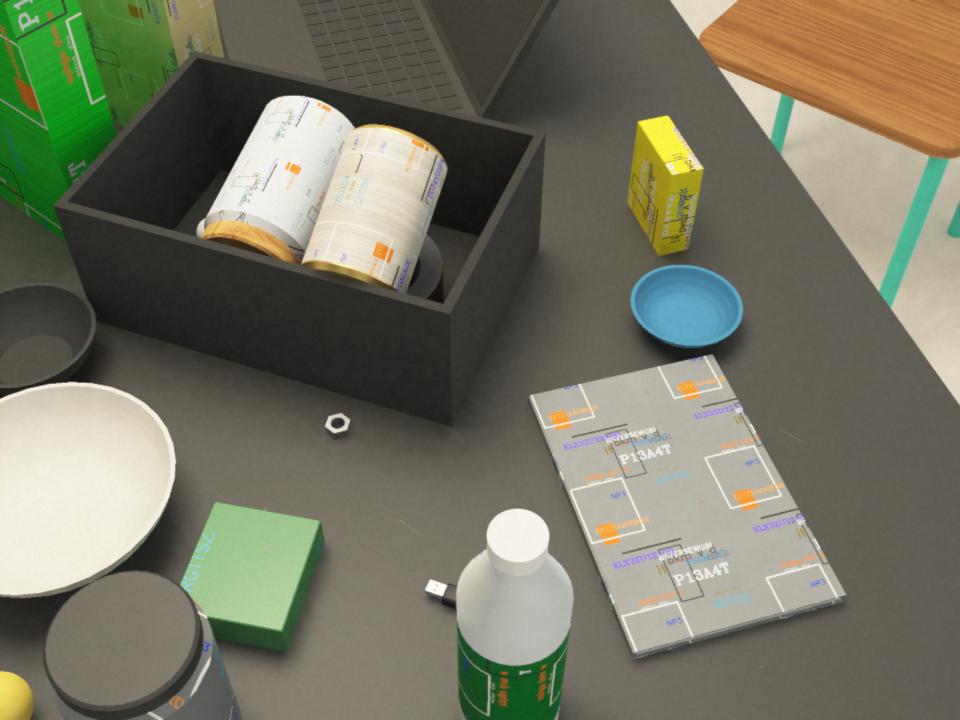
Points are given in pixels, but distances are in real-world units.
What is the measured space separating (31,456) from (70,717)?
0.274 meters

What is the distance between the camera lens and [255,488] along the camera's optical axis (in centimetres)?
80.9

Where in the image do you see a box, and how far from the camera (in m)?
[253,573], 0.734 m

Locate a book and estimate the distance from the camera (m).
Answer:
[680, 506], 0.790 m

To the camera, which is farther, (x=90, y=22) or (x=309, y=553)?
(x=90, y=22)

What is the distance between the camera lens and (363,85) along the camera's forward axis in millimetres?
1092

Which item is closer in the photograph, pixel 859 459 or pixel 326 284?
pixel 326 284

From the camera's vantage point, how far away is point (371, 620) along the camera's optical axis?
0.743 meters

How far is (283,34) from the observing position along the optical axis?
3.767 feet

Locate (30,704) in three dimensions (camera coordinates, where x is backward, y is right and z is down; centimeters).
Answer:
(-68.2, -26.3, 20.2)

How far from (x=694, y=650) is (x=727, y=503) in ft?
0.359

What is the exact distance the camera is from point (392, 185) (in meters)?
0.782

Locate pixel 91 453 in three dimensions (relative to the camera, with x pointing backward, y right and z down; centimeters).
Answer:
(-81.7, -27.3, 6.6)

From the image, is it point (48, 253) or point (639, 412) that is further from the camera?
point (48, 253)

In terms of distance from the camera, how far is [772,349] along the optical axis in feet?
2.938

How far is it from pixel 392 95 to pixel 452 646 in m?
0.557

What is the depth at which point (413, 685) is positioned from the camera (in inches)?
28.13

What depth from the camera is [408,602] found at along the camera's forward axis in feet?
2.467

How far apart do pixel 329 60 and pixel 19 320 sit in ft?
1.313
